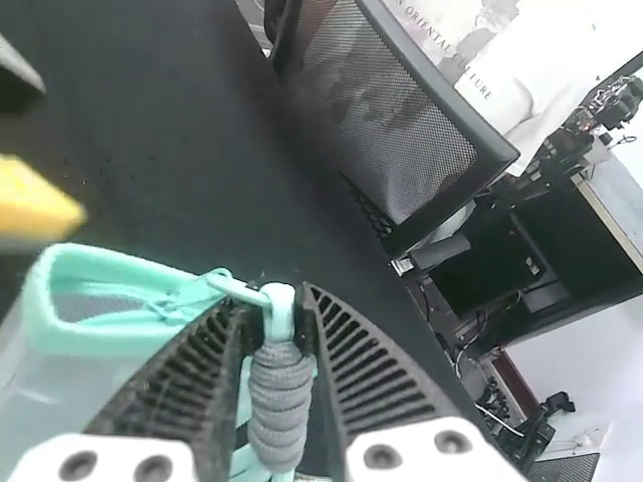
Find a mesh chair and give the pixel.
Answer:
(402, 132)

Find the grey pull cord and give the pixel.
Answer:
(276, 403)

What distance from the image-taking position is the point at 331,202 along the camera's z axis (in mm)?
551

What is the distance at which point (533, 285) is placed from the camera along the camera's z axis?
4.789 feet

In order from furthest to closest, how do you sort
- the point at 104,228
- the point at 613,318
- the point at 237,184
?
the point at 613,318 > the point at 237,184 > the point at 104,228

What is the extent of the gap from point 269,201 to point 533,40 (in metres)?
0.517

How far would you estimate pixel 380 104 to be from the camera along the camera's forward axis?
70.1 cm

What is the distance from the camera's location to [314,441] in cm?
38.1

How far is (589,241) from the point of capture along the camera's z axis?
4.293 ft

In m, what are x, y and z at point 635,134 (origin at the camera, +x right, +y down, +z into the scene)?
(0.909, -0.288, 1.301)

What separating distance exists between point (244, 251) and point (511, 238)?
47.89 inches

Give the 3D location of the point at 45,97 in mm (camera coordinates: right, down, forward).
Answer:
(-239, -122, 406)

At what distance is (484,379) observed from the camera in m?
1.510

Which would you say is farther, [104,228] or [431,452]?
[104,228]

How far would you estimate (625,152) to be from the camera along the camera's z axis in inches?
53.70

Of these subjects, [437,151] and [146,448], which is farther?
[437,151]

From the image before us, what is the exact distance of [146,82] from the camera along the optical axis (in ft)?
1.586

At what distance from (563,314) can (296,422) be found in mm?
1531

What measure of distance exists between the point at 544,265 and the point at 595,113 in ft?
1.664
